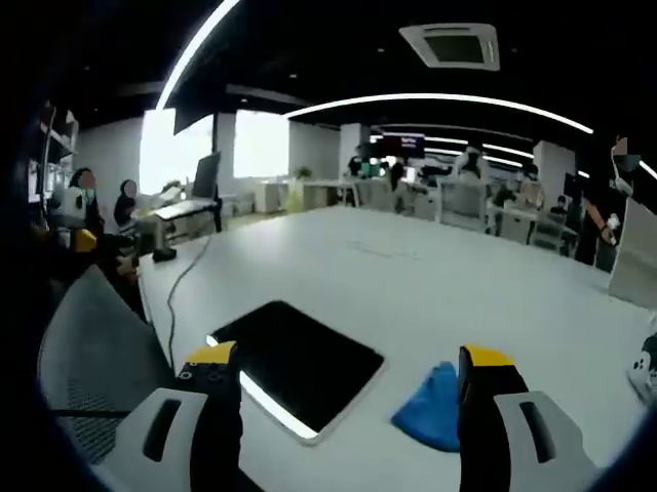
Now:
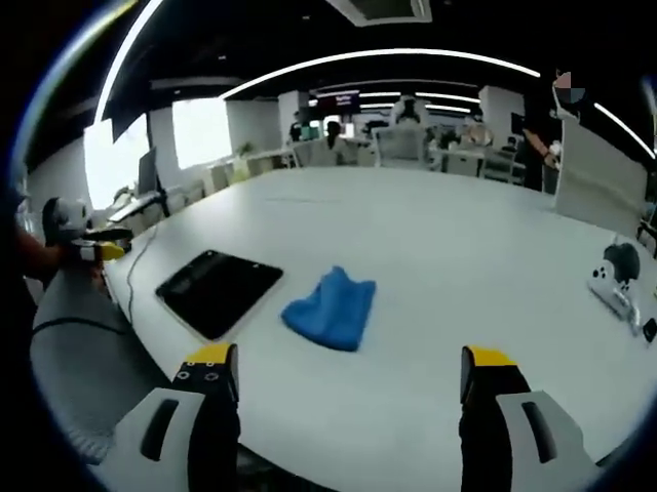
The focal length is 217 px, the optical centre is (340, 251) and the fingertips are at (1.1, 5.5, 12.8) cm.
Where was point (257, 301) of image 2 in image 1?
[358, 393]
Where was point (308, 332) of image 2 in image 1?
[423, 435]
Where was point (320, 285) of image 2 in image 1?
[432, 381]
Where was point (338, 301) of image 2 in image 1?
[454, 402]
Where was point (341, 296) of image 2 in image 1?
[456, 396]
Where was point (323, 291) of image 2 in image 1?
[437, 390]
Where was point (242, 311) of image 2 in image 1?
[343, 404]
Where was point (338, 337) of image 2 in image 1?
[452, 439]
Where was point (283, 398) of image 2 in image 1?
out of view
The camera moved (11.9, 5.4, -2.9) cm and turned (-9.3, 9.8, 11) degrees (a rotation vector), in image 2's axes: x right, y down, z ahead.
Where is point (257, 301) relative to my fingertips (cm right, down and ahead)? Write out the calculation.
In image 1: (358, 393)
Lens distortion: too large to triangulate
Depth ≈ 26.4 cm
Right of the camera ≈ -10.9 cm
Down from the camera ≈ 6.6 cm
From the fingertips = (right, down, depth) - fingertips = (-10.9, 6.6, 26.4) - (1.1, 5.5, 12.8) = (-12.0, 1.1, 13.6) cm
Is that point where the fingertips would close? no
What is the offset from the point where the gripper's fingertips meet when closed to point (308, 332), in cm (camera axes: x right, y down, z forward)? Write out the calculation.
In image 1: (423, 435)
Lens distortion: too large to triangulate
Depth ≈ 21.5 cm
Right of the camera ≈ -3.4 cm
Down from the camera ≈ 8.6 cm
From the fingertips = (right, down, depth) - fingertips = (-3.4, 8.6, 21.5) - (1.1, 5.5, 12.8) = (-4.5, 3.1, 8.7) cm
Is that point where the fingertips would close? no
